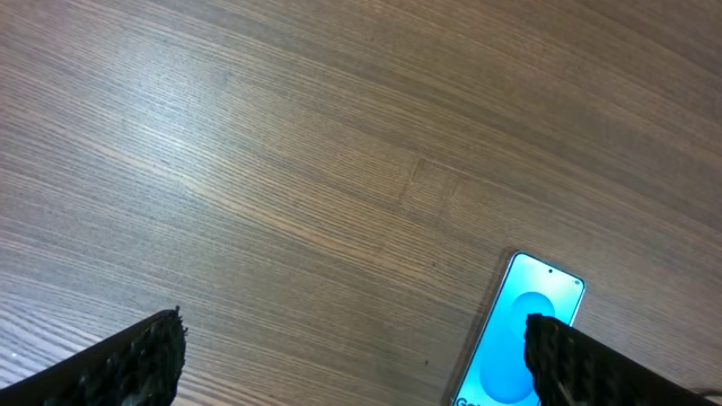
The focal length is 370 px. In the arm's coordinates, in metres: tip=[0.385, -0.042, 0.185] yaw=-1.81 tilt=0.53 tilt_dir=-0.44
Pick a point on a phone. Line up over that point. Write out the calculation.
Phone: pixel (539, 289)
Spot straight below the gripper: (331, 260)
Gap right in the picture ≈ 0.174 m
Gap up in the picture ≈ -0.022 m
Picture right, in the arm's axes = (cos(yaw), sin(yaw)) = (cos(-1.81), sin(-1.81)) = (-0.237, -0.972)
Picture up, in the arm's axes = (-sin(yaw), cos(yaw)) = (0.972, -0.237)
Move = gap right × picture right + gap up × picture up = 0.174 × (-0.237, -0.972) + (-0.022) × (0.972, -0.237) = (-0.063, -0.164) m
Target = tip + move = (0.385, -0.042) + (-0.063, -0.164) = (0.322, -0.206) m
Distance to move = √((-0.063)² + (-0.164)²) = 0.176 m
Lined up already (within 0.02 m)? 0.176 ≥ 0.02, so no
